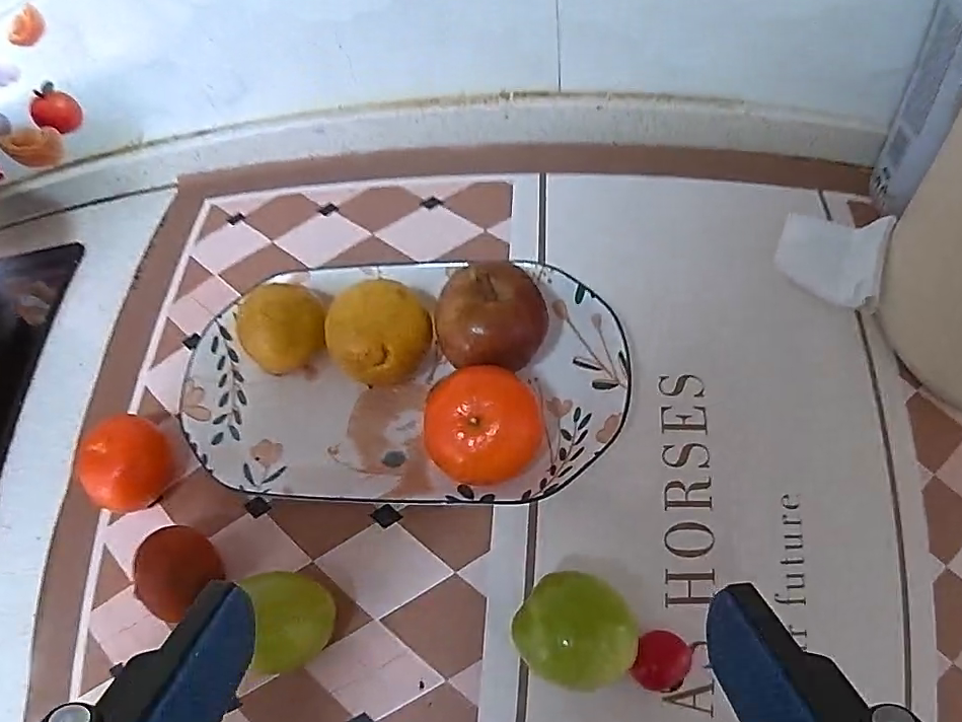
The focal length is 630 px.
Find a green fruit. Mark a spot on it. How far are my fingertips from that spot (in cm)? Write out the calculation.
Where the fingertips would meet: at (483, 591), depth ≈ 12.9 cm
Green fruit: at (575, 628), depth ≈ 27.1 cm
Forward = object depth − fingertip depth = 27.1 − 12.9 = 14.2 cm
Right of the fingertips ≈ 4.3 cm
Down from the fingertips ≈ 5.9 cm
Straight-line distance = √(forward² + right² + down²) = √(14.2² + 4.3² + 5.9²) = 16.0 cm
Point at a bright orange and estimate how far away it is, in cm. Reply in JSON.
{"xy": [125, 458], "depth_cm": 34.1}
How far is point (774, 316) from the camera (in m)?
0.382
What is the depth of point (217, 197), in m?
0.492
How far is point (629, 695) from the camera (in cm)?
29.9
